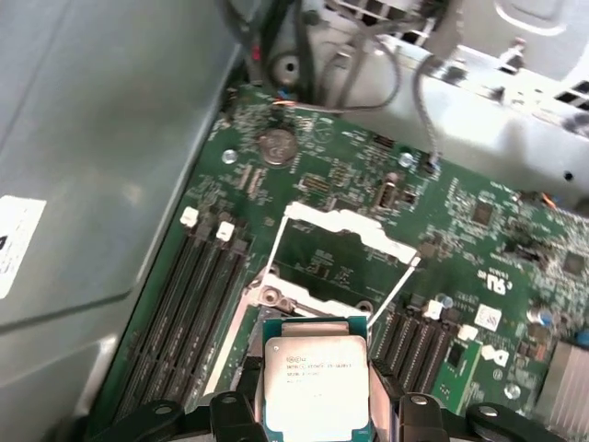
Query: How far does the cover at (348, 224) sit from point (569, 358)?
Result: 14.7 cm.
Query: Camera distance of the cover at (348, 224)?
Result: 15.5 cm.
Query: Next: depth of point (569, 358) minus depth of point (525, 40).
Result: 6.2 cm.
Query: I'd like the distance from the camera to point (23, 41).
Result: 8.0 cm.
